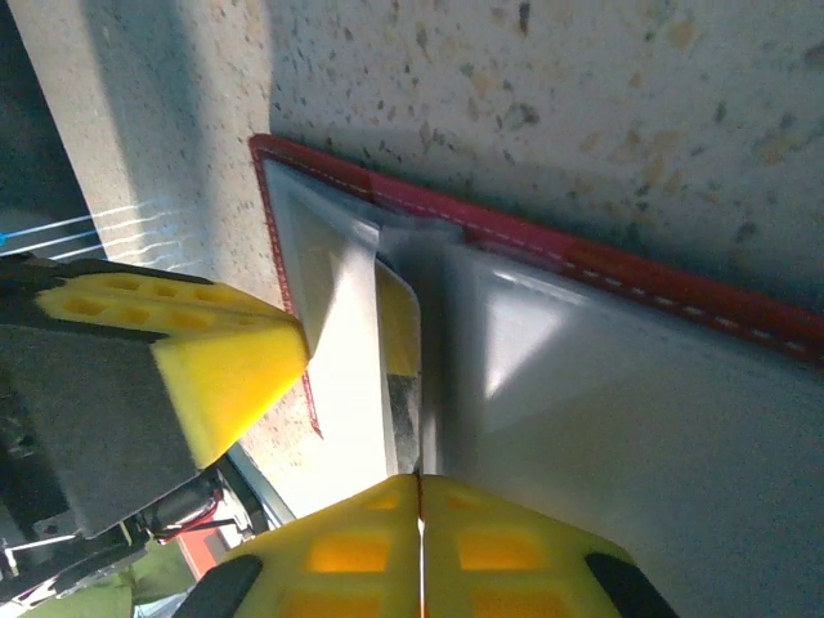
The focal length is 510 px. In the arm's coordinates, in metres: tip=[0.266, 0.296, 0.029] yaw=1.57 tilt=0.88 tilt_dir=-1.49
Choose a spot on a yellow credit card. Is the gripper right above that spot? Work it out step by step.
Yellow credit card: at (402, 348)
Where the gripper would land: (476, 463)
Offset right in the image ~ -0.017 m
Offset up in the image ~ 0.022 m
Image right, in the arm's axes = (cos(yaw), sin(yaw)) = (cos(1.57), sin(1.57)) = (0.001, 1.000)
Image up, in the arm's axes = (-sin(yaw), cos(yaw)) = (-1.000, 0.001)
Move = offset right * image right + offset up * image up = -0.017 * (0.001, 1.000) + 0.022 * (-1.000, 0.001) = (-0.022, -0.017) m
Target = tip + move = (0.266, 0.296) + (-0.022, -0.017) = (0.244, 0.279) m
Distance to move = sqrt((-0.022)**2 + (-0.017)**2) = 0.028 m
Lined up (within 0.02 m)? 0.028 >= 0.02, so no
